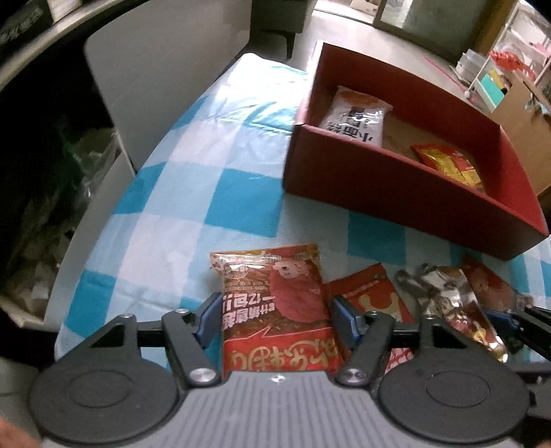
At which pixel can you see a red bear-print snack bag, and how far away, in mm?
[276,303], 146 mm

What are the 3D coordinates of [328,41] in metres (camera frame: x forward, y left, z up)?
(0.925, -0.239, 0.942)

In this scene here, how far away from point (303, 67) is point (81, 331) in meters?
0.965

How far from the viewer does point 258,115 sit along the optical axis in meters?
0.245

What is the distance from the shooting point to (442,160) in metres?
0.236

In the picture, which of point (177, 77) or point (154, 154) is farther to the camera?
point (177, 77)

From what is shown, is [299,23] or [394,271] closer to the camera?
[394,271]

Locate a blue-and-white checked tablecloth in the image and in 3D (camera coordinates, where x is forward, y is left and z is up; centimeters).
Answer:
(193,193), at (19.7, 6.8, 3.8)

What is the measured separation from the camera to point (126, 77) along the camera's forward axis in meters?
0.232

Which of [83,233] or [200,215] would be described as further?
[83,233]

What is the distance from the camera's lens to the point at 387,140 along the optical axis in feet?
0.847

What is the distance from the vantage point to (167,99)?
0.353 metres

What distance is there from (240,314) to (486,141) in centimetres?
39.3

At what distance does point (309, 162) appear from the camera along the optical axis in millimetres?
170

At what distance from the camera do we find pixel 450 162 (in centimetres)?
23.5

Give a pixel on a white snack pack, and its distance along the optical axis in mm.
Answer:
[358,117], 232 mm

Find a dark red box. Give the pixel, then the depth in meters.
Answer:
(379,186), 0.175 meters

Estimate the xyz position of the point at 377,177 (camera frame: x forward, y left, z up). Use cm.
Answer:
(16.7, -7.0, 4.5)

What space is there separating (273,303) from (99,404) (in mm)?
112

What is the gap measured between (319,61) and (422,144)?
0.158m

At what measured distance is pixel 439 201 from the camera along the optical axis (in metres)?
0.170

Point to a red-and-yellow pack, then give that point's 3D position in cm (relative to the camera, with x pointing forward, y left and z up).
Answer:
(448, 162), at (23.4, -19.2, 8.9)
